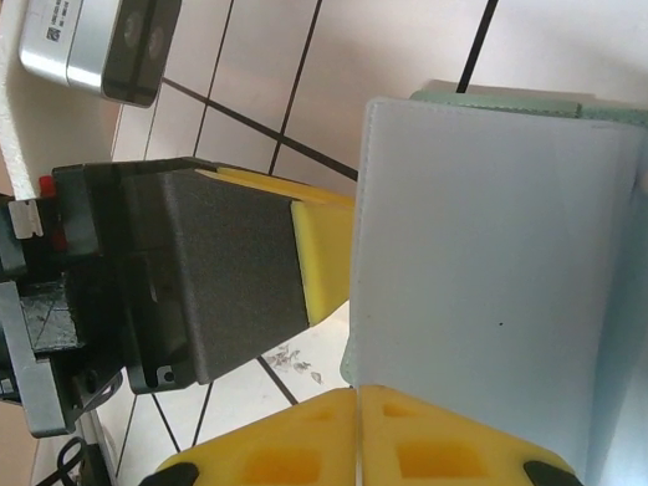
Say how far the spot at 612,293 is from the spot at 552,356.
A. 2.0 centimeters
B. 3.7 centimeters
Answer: A. 2.0 centimeters
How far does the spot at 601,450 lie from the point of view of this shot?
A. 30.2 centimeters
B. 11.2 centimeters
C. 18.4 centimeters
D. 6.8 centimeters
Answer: B. 11.2 centimeters
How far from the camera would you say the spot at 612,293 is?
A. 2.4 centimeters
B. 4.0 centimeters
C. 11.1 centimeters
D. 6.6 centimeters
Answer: C. 11.1 centimeters
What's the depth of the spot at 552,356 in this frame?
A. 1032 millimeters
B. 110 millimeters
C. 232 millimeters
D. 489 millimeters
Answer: B. 110 millimeters
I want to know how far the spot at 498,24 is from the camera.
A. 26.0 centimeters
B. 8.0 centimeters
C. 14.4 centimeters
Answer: C. 14.4 centimeters
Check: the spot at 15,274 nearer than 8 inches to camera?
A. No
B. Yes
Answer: B. Yes
